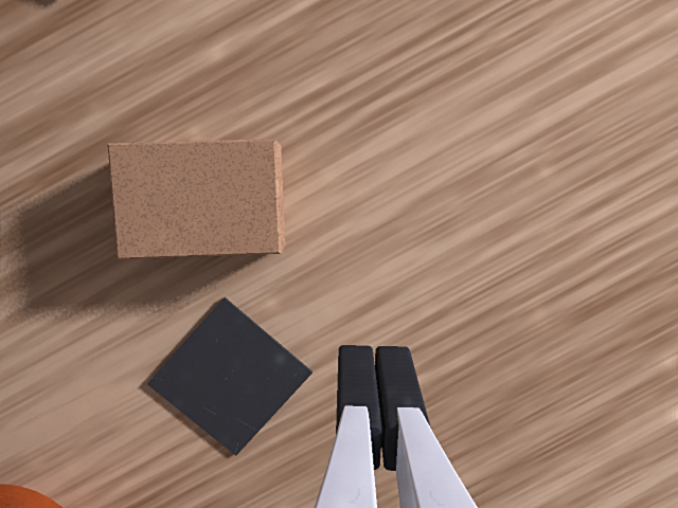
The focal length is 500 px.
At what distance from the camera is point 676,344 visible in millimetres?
236

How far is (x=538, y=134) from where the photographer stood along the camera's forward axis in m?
0.221

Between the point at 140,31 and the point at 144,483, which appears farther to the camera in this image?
the point at 144,483

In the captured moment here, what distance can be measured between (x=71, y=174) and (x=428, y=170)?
0.153 metres

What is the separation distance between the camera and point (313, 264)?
0.223 m

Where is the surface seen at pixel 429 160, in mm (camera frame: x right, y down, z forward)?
(40, -41, 220)

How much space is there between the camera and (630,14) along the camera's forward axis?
0.711ft

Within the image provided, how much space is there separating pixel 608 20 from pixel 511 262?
0.369 ft

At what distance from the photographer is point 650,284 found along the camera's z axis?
0.232 metres

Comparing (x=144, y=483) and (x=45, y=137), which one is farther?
(x=144, y=483)

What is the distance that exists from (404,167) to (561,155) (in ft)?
0.232

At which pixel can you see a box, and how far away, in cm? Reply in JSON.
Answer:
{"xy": [197, 198], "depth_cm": 18.6}

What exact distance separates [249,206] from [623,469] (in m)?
0.217

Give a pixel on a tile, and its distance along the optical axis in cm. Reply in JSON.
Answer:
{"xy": [230, 377], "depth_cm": 22.4}

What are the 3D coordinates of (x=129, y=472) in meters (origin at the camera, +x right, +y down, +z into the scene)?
(-0.096, 0.101, 0.230)

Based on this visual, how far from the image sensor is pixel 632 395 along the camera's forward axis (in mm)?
238

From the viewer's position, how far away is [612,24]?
0.711ft

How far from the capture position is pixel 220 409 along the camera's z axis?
226 millimetres
